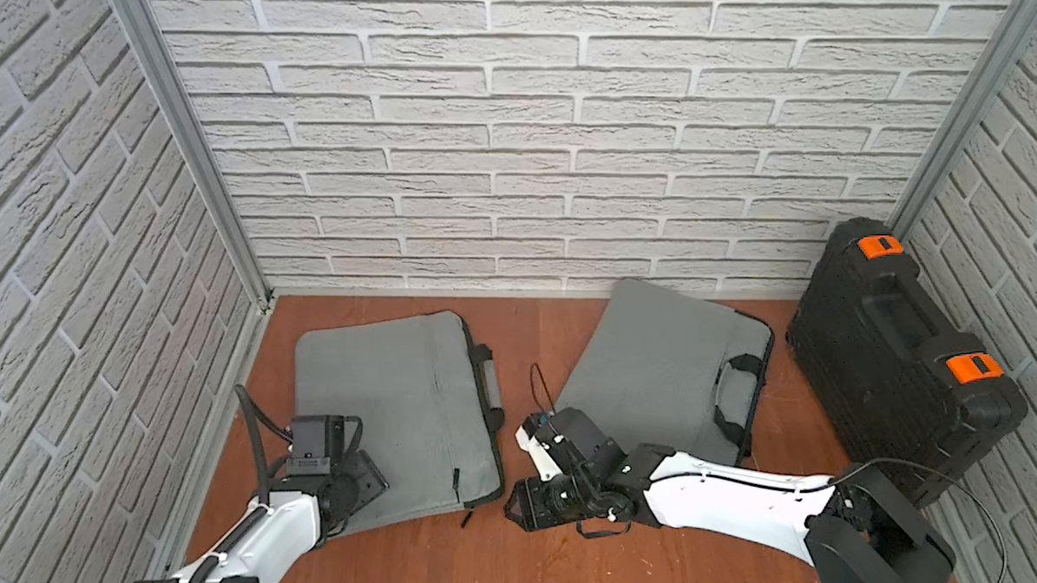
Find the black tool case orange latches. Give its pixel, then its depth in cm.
(902, 389), 85.5 cm
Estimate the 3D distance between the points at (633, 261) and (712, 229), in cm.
15.8
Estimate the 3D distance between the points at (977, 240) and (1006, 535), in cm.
43.3
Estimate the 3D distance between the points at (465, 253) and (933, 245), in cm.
81.6
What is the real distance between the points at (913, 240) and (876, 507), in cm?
80.9
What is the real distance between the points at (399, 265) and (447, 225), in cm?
13.7
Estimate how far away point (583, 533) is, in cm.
76.2
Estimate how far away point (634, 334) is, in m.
1.125
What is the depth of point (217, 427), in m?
1.098
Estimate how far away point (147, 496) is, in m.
0.923
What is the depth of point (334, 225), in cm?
115.2
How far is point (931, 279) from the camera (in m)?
1.062
